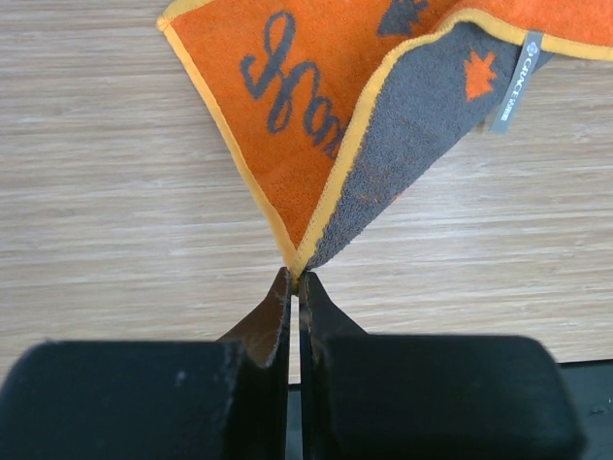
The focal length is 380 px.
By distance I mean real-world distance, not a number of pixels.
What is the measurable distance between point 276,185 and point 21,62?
7.15 inches

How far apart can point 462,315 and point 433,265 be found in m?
0.052

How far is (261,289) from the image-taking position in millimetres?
291

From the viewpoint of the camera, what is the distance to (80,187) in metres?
0.265

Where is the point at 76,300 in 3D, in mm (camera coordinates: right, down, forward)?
(-173, 53, 284)

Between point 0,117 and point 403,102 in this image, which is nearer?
point 403,102

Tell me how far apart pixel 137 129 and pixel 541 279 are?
32.6 cm

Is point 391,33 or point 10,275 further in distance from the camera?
point 10,275

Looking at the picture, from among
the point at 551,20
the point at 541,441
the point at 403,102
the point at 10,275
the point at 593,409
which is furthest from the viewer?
the point at 593,409

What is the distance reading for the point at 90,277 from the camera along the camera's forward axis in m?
0.280

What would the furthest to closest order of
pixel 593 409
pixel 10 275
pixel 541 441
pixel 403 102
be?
pixel 593 409
pixel 10 275
pixel 403 102
pixel 541 441

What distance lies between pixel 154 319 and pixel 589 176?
34.8 cm

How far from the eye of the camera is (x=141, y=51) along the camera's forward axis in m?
0.246

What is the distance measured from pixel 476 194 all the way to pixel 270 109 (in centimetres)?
16.3

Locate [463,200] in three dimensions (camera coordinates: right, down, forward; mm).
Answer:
(117, -22, 283)

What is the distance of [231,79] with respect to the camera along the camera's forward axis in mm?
248

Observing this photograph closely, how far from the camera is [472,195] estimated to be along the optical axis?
282 millimetres

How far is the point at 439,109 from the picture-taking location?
0.216 meters

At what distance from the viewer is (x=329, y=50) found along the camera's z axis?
9.75 inches

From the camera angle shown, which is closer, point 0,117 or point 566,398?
point 566,398

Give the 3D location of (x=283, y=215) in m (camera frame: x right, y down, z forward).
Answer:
(-0.015, -0.009, 0.253)

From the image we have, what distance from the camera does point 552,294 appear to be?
0.307 metres

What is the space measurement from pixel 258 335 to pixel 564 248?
0.989ft
